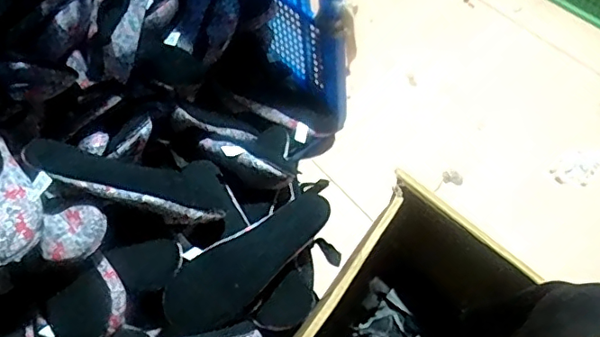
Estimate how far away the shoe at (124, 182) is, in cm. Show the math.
Edges: (24, 161), (225, 203)
True span across the view ≈ 26.8 cm
Span in pixels = sqrt((225 - 24)^2 + (203 - 161)^2) = 205 px
Focal length ≈ 540 px
Distance from the camera = focal length * true span / span in pixels = 540 * 26.8 / 205 = 70.6 cm
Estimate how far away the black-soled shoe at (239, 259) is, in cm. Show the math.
Edges: (164, 315), (329, 216)
True span across the view ≈ 26.1 cm
Span in pixels = sqrt((329 - 164)^2 + (315 - 216)^2) = 192 px
Distance from the camera = focal length * true span / span in pixels = 540 * 26.1 / 192 = 73.4 cm
